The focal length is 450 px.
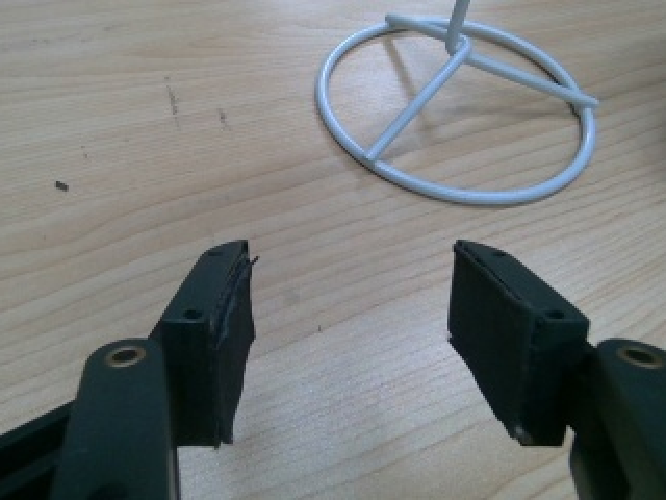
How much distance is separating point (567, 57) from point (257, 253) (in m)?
0.214

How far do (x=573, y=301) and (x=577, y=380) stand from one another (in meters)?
0.110

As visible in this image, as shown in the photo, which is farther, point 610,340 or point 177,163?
point 177,163

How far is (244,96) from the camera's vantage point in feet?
0.711

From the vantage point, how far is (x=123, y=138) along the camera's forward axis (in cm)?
19.4

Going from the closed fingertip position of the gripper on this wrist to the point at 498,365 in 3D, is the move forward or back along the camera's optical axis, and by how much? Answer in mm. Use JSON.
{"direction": "back", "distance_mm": 30}

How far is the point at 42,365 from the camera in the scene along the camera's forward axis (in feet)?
0.451

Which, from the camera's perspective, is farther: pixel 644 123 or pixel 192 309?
pixel 644 123

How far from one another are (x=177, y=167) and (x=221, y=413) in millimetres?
139

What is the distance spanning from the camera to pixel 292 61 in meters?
0.236

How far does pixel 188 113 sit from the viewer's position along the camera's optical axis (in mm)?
207

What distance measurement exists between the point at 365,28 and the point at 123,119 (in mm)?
140

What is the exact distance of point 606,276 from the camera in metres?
0.179

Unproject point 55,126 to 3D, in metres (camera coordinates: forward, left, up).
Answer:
(0.194, 0.126, 0.056)

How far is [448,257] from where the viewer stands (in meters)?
0.177

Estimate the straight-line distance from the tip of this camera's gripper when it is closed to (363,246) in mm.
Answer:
63

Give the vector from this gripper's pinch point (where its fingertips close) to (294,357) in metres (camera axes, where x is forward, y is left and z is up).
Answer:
(0.035, 0.016, -0.029)

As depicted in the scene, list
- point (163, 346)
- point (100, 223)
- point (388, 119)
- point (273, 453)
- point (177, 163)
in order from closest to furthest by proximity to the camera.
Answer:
point (163, 346), point (273, 453), point (100, 223), point (177, 163), point (388, 119)

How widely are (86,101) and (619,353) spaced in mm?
227

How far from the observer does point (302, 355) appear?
0.149m

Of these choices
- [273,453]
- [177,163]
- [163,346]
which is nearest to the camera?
[163,346]

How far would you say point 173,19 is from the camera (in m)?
0.248

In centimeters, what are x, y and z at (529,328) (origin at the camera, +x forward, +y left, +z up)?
(7.3, -3.1, -1.2)

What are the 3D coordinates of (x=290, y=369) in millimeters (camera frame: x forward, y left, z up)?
(146, 14, -39)

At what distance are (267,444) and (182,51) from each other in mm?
201

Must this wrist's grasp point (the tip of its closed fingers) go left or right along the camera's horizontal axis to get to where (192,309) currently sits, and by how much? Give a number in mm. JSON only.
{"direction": "left", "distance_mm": 26}

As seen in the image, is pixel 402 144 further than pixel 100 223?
Yes
